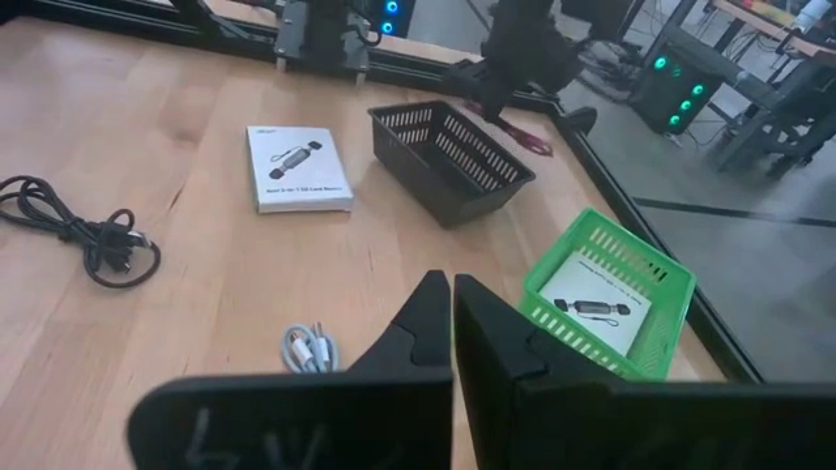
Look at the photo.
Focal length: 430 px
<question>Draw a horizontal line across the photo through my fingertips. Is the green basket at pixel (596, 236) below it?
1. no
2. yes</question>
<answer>1</answer>
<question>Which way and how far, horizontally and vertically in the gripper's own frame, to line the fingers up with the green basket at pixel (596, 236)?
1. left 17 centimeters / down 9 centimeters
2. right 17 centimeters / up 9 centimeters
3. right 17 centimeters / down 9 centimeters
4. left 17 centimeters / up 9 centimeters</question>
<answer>3</answer>
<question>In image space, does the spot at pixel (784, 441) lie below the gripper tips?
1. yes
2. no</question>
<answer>1</answer>
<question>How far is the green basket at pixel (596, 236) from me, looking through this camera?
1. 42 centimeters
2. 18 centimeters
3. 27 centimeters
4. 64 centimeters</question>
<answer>1</answer>
